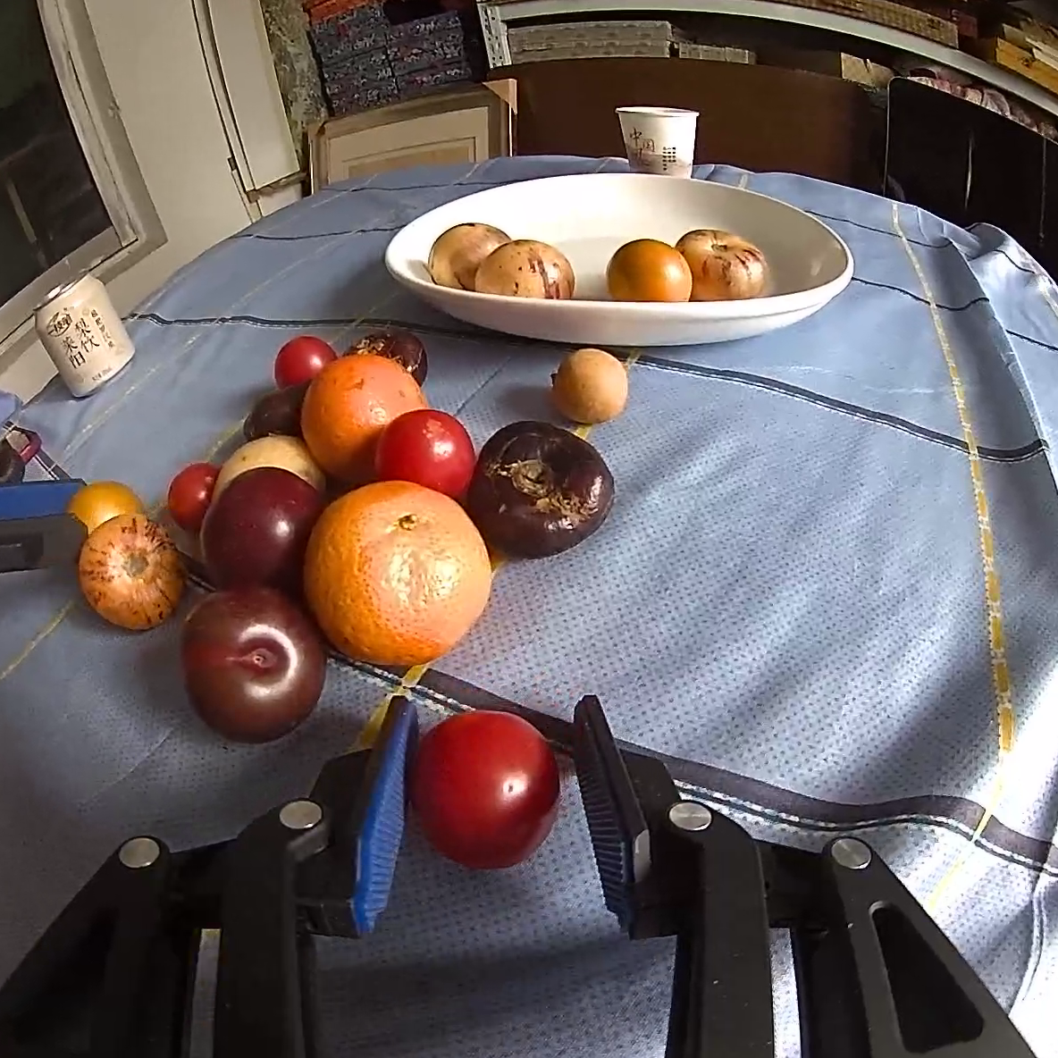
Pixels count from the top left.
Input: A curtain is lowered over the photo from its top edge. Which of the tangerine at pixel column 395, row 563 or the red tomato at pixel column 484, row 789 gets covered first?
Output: The tangerine.
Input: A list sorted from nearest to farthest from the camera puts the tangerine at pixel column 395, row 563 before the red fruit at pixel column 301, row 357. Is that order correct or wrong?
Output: Correct.
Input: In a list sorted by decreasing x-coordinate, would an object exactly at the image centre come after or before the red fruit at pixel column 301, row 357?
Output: Before.
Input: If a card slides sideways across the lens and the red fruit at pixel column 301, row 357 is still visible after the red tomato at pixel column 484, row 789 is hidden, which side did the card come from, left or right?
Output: Right.
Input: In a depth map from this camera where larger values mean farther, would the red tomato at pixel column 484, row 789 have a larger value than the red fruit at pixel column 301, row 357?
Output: No.
